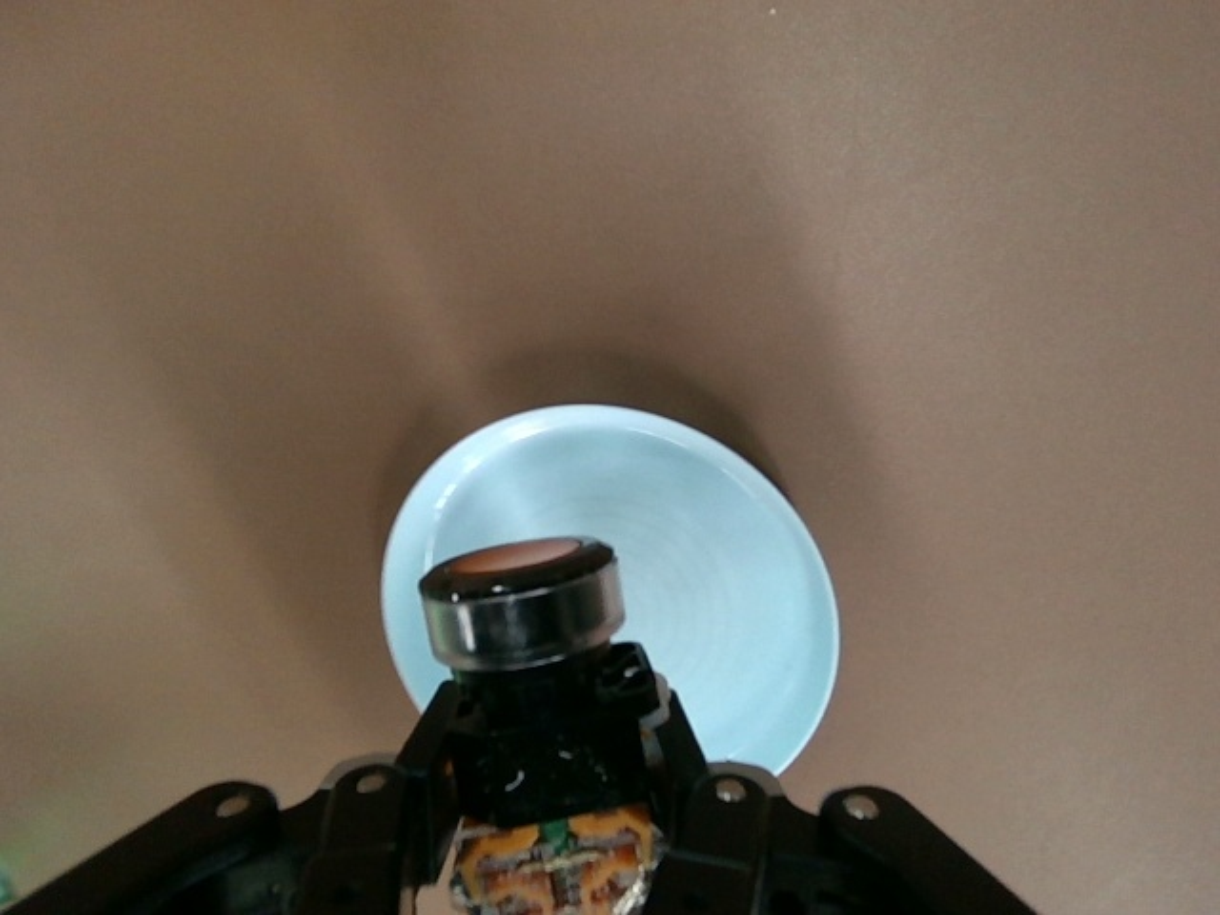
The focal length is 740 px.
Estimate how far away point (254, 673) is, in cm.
35.7
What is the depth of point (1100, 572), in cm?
26.6
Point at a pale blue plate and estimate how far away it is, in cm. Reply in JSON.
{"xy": [725, 572], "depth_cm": 28.9}
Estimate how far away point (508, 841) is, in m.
0.123
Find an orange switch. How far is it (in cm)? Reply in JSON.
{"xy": [521, 603], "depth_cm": 12.6}
